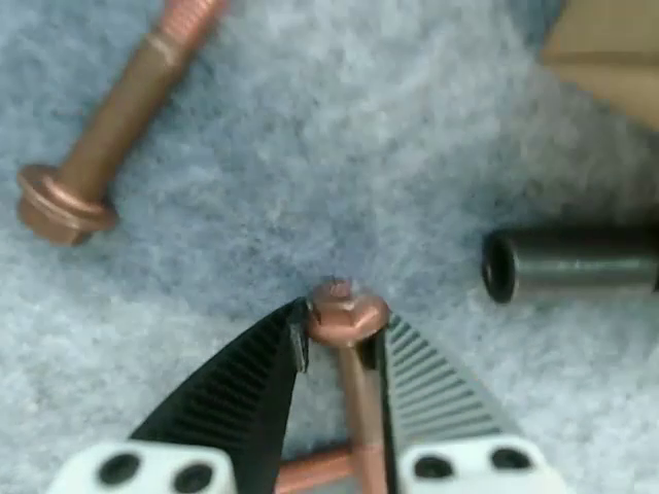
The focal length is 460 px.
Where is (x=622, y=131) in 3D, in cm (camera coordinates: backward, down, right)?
(-11.0, -2.7, 6.9)

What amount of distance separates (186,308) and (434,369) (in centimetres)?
6.3

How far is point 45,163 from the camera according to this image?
0.105m

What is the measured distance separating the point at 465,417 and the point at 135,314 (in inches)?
3.24

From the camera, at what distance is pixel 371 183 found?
0.363 ft

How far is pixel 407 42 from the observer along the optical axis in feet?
0.330

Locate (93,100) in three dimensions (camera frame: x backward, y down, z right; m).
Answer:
(-0.101, -0.032, -0.051)

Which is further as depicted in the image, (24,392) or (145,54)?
(24,392)

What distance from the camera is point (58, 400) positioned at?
0.411 ft

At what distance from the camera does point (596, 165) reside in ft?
0.369

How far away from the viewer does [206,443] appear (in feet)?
0.269

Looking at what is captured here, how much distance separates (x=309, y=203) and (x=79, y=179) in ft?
0.160

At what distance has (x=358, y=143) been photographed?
10.7 centimetres

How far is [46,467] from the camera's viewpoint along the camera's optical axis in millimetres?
132

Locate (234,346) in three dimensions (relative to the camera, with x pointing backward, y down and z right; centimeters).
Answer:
(-10.5, 2.3, -2.2)

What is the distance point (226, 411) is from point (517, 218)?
0.266 ft

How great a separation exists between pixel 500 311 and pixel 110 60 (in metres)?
0.111

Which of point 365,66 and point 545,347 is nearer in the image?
point 365,66

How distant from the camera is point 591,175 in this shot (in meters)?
0.113

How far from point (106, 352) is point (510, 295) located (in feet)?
0.334
